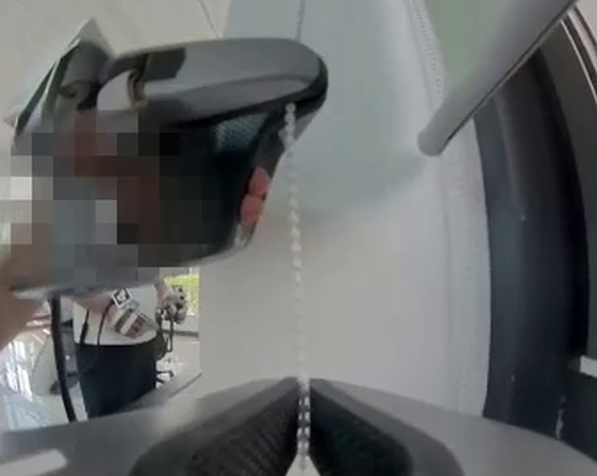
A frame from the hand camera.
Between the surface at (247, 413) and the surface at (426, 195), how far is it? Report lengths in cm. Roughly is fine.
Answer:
19 cm.
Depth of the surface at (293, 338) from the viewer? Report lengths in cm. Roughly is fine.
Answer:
19 cm.
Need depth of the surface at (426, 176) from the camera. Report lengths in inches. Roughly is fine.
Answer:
8 in.
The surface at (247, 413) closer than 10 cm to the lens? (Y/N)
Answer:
Y.
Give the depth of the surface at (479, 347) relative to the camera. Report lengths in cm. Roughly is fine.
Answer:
18 cm.
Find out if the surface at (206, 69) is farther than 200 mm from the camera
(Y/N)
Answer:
N.
